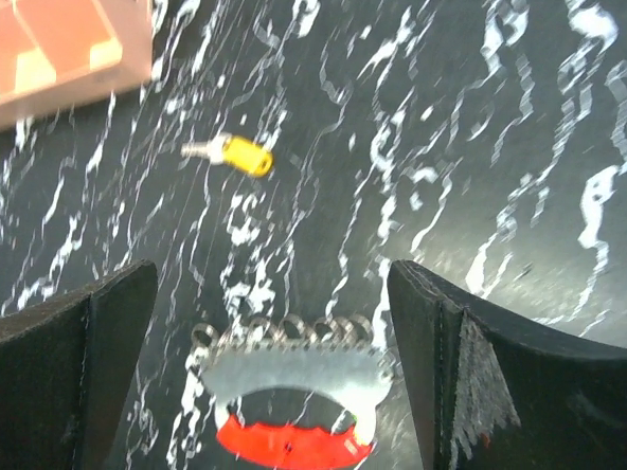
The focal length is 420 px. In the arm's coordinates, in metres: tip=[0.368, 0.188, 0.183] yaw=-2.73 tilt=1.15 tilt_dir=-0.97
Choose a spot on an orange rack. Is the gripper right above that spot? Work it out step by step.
Orange rack: at (54, 35)
Where the gripper would land: (367, 293)
Gap right in the image ≈ -0.283 m
Gap up in the image ≈ 0.250 m
Image right, in the arm's axes = (cos(yaw), sin(yaw)) = (cos(-2.73), sin(-2.73)) = (-0.916, -0.400)
Image up, in the arm's axes = (-sin(yaw), cos(yaw)) = (0.400, -0.916)
Move = gap right · image right + gap up · image up = -0.283 · (-0.916, -0.400) + 0.250 · (0.400, -0.916) = (0.359, -0.116) m
Goal = tip + move = (0.368, 0.188) + (0.359, -0.116) = (0.727, 0.072) m
Distance to move = √(0.359² + (-0.116)²) = 0.377 m
Lined up (within 0.02 m)? 0.377 ≥ 0.02, so no
